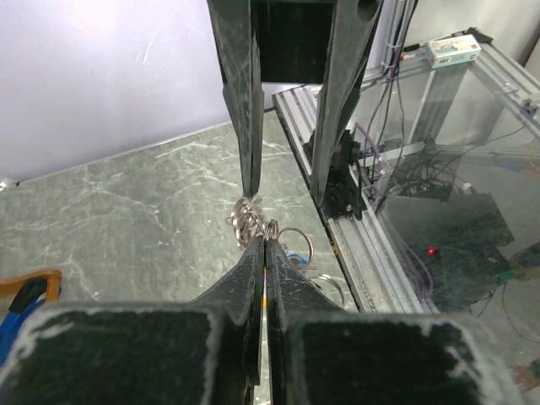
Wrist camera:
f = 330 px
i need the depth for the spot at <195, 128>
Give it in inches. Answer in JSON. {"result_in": 33.9}
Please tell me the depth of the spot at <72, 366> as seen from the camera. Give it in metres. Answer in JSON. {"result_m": 0.032}
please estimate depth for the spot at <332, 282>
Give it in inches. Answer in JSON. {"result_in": 22.7}
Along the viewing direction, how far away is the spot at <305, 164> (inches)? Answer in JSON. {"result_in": 28.2}
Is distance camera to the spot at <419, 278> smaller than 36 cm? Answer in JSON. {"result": false}
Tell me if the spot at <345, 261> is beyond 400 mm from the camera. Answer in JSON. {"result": true}
